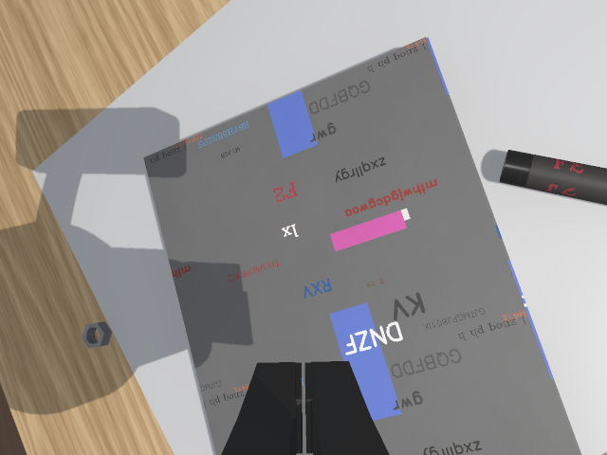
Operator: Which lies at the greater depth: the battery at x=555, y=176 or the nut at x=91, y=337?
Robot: The nut is the farther one.
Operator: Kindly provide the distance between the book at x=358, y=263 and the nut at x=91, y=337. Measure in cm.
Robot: That's roughly 16.0 centimetres.
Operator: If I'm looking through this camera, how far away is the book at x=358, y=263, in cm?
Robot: Close to 21.5 centimetres.
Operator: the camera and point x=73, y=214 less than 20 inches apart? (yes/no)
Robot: Yes
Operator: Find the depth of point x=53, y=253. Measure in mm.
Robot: It's about 294 millimetres away.
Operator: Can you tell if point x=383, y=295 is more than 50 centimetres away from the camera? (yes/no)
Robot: No
